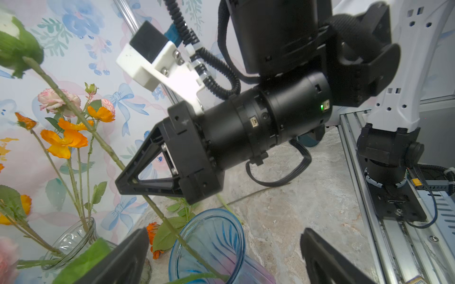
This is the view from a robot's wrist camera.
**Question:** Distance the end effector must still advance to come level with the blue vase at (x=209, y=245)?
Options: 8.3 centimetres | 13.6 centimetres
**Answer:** 8.3 centimetres

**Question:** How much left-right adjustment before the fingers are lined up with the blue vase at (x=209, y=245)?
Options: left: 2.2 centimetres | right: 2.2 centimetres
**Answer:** left: 2.2 centimetres

